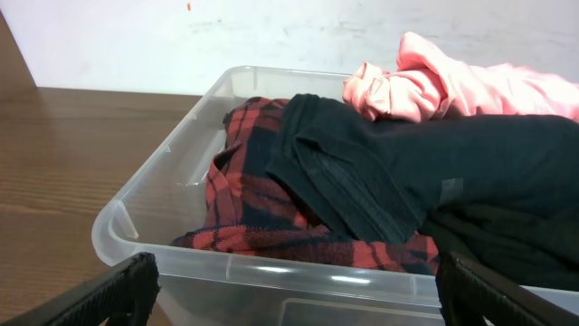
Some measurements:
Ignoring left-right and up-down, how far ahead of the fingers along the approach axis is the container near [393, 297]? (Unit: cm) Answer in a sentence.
The forward offset of the container near [393, 297] from the gripper's fingertips along the gripper's pointing direction is 1.8 centimetres.
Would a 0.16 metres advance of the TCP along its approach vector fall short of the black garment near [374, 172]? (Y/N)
N
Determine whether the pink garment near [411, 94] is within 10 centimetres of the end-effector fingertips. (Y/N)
N
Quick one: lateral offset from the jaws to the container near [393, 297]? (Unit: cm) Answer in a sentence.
The TCP must translate sideways to align with the container near [393, 297], by 4.5 centimetres right.
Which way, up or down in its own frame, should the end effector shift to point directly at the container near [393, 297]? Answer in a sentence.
In the gripper's frame, the vertical direction toward the container near [393, 297] is down.
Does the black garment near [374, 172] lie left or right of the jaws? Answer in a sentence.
To bring the tool in line with the black garment near [374, 172], nudge it right.
